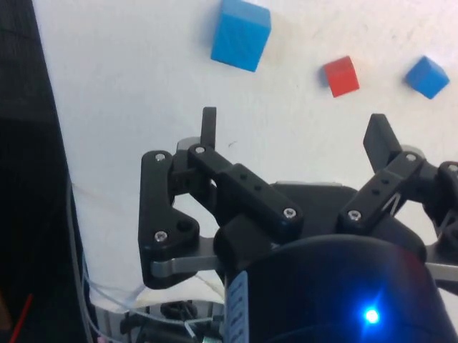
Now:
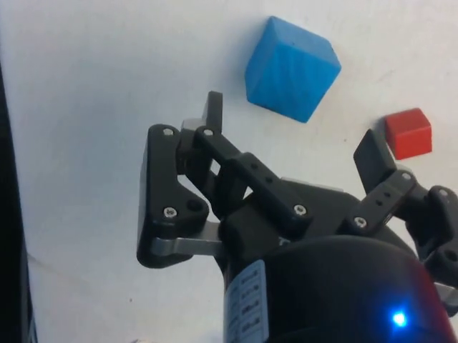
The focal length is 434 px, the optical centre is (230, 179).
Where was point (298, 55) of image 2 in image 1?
[239, 22]
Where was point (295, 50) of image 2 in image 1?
[236, 18]
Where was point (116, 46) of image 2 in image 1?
[119, 29]
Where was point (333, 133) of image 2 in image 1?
[287, 81]
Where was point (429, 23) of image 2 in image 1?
out of view
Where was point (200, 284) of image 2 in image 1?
[205, 215]
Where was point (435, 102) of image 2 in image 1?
[360, 50]
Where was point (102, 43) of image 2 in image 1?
[109, 28]
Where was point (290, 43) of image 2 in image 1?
[232, 14]
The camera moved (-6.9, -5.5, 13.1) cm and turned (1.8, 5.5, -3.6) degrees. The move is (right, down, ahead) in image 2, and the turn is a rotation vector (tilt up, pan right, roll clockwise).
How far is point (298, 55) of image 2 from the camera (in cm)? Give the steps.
In image 1: (239, 22)
Lens distortion: small
Without the rotation = (239, 22) rotated by (-1.8, -5.5, 3.6) degrees = (207, 37)
Parallax in x = 207 - 298 = -91 px
Pixels from centre = 207 - 230 = -23 px
Depth = (focal length * move right - pixels from centre * move ahead) / parallax = (434 * (-6.9) - (-23) * 13.1) / (-91) = (-2994.6 - (-301.3)) / (-91) = -2693.3 / (-91) = 29.6 cm
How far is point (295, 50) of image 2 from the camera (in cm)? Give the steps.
In image 1: (236, 18)
Lens distortion: small
Without the rotation = (236, 18) rotated by (-1.8, -5.5, 3.6) degrees = (204, 32)
Parallax in x = 204 - 295 = -91 px
Pixels from centre = 204 - 230 = -26 px
Depth = (focal length * move right - pixels from centre * move ahead) / parallax = (434 * (-6.9) - (-26) * 13.1) / (-91) = (-2994.6 - (-340.6)) / (-91) = -2654 / (-91) = 29.2 cm
